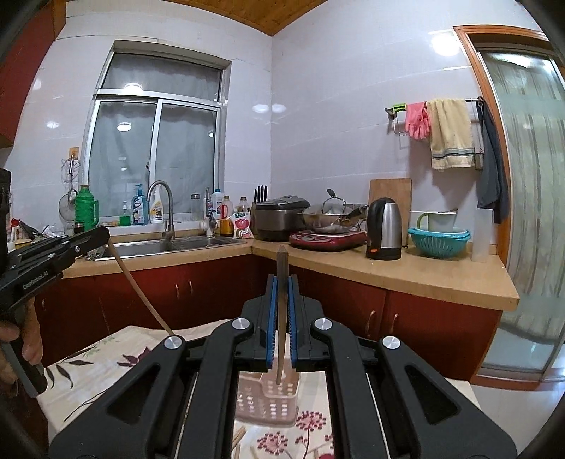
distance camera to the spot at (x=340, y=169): 52.5 in
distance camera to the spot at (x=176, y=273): 33.5 in
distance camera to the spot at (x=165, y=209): 53.4 in
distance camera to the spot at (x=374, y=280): 23.9 in
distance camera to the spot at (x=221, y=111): 63.0 in
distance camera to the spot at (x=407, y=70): 34.0 in
